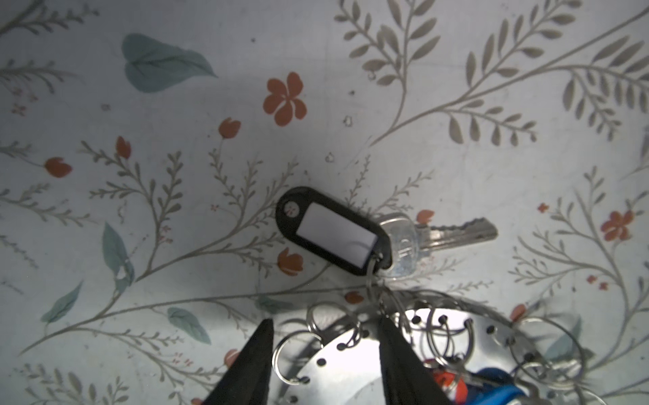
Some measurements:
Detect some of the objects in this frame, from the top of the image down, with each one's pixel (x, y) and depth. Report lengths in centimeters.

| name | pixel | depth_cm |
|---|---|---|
| black key tag | [309, 218] | 9.2 |
| silver key | [410, 242] | 9.5 |

